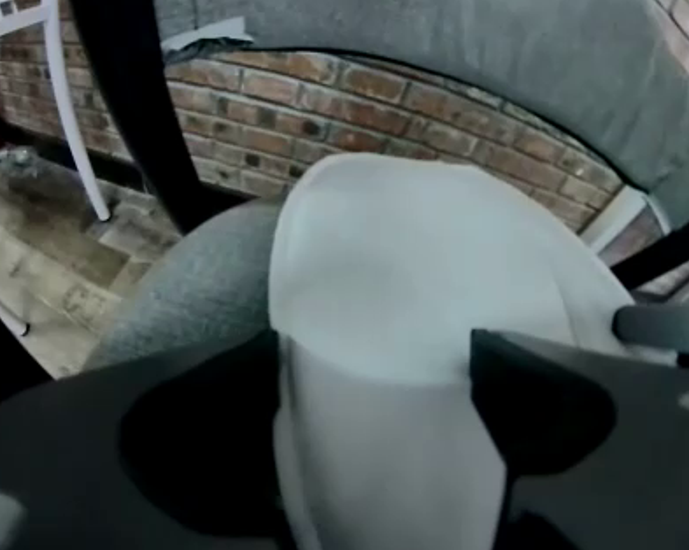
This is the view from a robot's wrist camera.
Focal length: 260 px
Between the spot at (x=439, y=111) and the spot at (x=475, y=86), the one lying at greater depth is the spot at (x=439, y=111).
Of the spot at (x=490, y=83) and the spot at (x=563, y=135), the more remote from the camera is the spot at (x=563, y=135).
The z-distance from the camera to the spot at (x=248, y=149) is 519 millimetres.
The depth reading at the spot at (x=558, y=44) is 142 millimetres.
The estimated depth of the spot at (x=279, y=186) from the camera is 595 millimetres.
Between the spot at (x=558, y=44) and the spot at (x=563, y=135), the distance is 336 millimetres.
